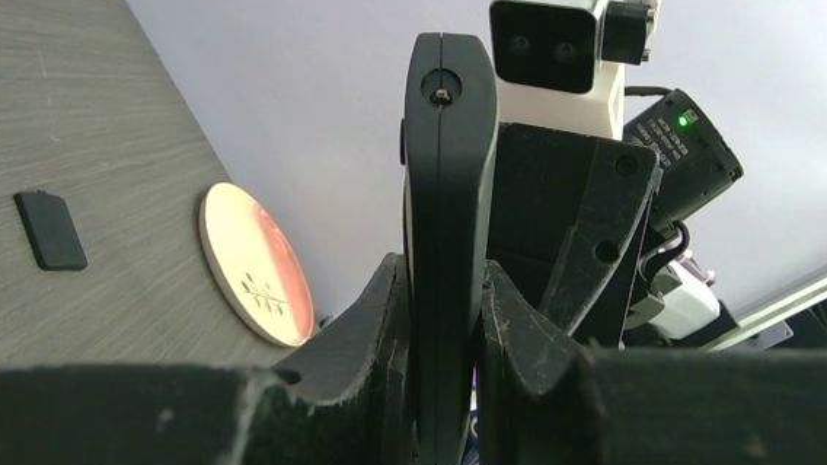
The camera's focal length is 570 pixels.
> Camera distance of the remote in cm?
8.3 cm
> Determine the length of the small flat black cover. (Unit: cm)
6.2 cm
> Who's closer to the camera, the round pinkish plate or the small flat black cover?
The small flat black cover
